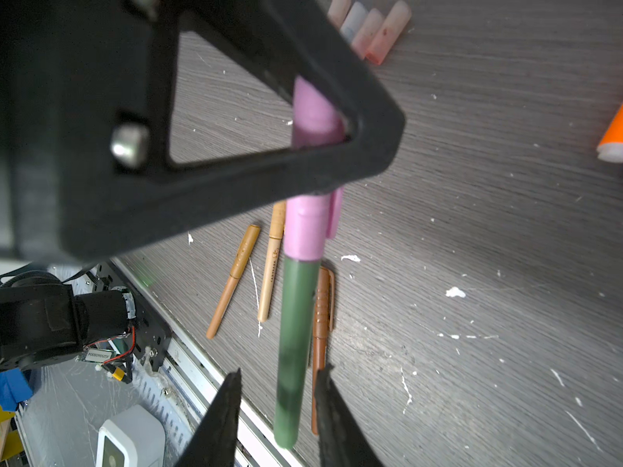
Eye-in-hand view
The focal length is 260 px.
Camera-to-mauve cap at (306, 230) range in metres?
The depth is 0.077 meters.

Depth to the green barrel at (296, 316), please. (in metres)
0.087 meters, roughly.

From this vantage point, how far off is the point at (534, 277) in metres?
Around 0.177 meters.

